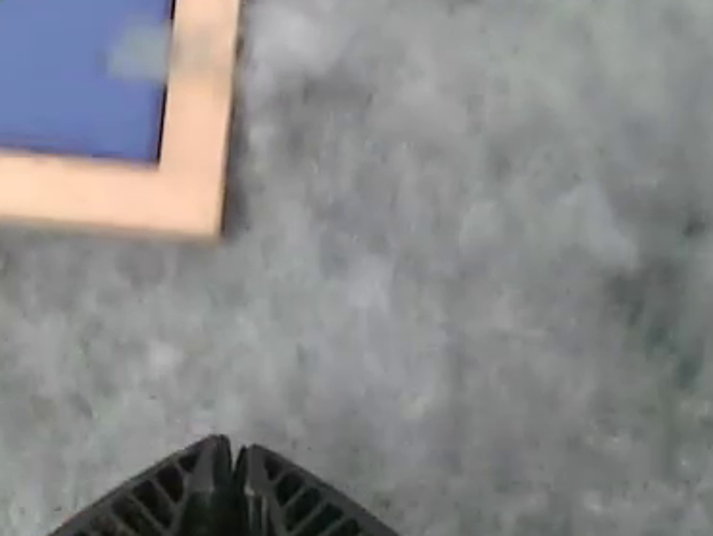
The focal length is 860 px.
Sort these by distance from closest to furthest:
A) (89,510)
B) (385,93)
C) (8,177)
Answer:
(89,510) → (8,177) → (385,93)

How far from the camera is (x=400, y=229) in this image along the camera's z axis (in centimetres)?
14.3

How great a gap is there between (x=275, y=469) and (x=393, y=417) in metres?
0.02

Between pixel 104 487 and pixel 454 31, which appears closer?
pixel 104 487

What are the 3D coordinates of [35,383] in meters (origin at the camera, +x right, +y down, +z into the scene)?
(-0.049, 0.018, 0.130)

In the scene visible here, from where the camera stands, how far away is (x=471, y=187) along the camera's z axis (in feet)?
0.48

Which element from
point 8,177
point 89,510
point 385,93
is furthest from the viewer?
point 385,93

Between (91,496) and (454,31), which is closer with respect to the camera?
(91,496)

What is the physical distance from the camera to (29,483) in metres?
0.13

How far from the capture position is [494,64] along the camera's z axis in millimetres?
151

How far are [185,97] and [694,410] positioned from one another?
0.316 ft

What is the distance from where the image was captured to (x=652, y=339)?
0.15 meters

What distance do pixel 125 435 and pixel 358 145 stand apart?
0.197 ft

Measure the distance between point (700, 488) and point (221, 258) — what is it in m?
0.09

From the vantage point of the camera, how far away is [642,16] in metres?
0.16

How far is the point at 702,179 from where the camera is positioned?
153mm

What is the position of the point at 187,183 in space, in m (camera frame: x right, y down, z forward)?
(-0.026, -0.013, 0.131)

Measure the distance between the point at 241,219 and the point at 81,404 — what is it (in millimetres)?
38

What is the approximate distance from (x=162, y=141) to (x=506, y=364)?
65 mm

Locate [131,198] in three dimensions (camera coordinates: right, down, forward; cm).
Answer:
(-3.4, -1.0, 12.9)

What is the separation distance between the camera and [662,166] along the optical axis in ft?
0.50

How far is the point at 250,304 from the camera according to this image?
137 mm

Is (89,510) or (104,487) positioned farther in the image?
(104,487)
